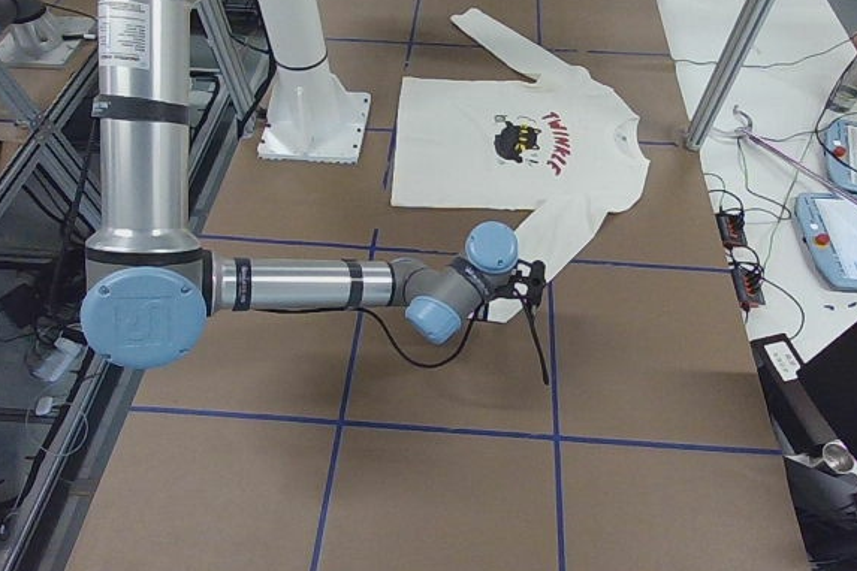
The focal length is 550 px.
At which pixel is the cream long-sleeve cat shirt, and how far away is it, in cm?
(560, 145), 145.1 cm
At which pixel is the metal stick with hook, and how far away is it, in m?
(747, 132), 1.630 m
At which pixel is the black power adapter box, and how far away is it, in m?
(779, 360), 1.137 m
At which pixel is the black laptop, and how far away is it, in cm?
(847, 417), 93.1 cm
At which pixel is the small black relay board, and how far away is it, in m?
(732, 226), 1.384 m
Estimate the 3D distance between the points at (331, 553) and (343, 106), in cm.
102.2
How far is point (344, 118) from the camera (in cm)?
145.0
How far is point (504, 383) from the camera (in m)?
1.062
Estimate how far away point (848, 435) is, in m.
0.943
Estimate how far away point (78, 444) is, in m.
1.798
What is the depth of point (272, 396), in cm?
105.5
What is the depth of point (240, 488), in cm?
95.7
